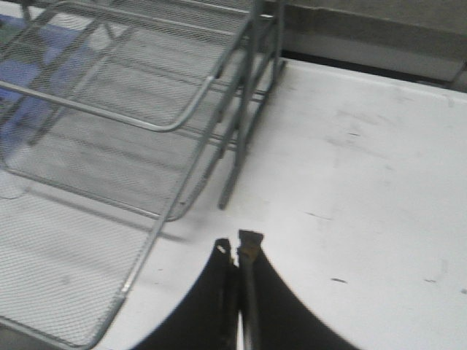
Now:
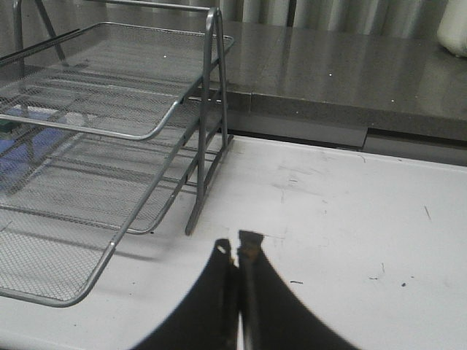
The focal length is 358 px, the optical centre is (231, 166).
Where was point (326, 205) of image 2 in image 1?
[391, 175]
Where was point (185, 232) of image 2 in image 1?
[219, 206]
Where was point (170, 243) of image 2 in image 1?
[201, 219]
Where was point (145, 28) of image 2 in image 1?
out of view
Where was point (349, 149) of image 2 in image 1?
[435, 84]
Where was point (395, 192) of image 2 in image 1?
out of view
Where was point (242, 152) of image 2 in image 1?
[296, 87]
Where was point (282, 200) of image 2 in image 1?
[336, 165]
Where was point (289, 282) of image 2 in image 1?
[331, 282]
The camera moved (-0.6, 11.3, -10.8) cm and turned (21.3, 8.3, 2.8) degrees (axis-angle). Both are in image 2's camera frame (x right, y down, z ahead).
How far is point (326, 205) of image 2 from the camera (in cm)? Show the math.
In image 1: (391, 175)
Lens distortion: small
With the camera's turn undone = (391, 175) rotated by (-21.3, -8.3, -2.8) degrees = (345, 305)
Shift in y = 305 - 205 = 100 px
Pixels from centre = 305 - 166 = 139 px
Depth = (focal length * move down - pixels from centre * move ahead) / shift = (358 * 11.3 - 139 * (-10.8)) / 100 = (4045.4 - (-1501.2)) / 100 = 5546.6 / 100 = 55.5 cm
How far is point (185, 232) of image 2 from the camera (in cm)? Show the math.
In image 1: (219, 206)
Lens distortion: small
With the camera's turn undone = (219, 206) rotated by (-21.3, -8.3, -2.8) degrees = (167, 358)
Shift in y = 358 - 232 = 126 px
Pixels from centre = 358 - 166 = 192 px
Depth = (focal length * move down - pixels from centre * move ahead) / shift = (358 * 11.3 - 192 * (-10.8)) / 126 = (4045.4 - (-2073.6)) / 126 = 6119 / 126 = 48.6 cm
